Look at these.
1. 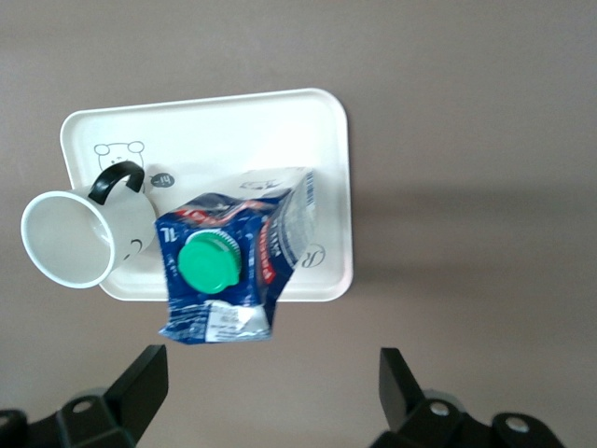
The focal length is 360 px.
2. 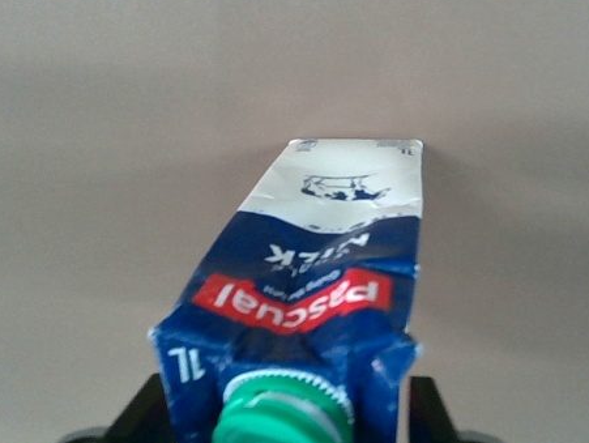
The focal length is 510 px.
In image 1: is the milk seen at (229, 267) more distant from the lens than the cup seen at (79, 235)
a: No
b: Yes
a
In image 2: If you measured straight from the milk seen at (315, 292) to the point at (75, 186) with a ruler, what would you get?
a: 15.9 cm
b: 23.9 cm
b
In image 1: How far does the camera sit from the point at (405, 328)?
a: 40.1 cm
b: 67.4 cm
a
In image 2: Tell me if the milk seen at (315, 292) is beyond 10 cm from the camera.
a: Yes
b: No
a
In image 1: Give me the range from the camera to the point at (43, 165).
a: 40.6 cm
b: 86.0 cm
a
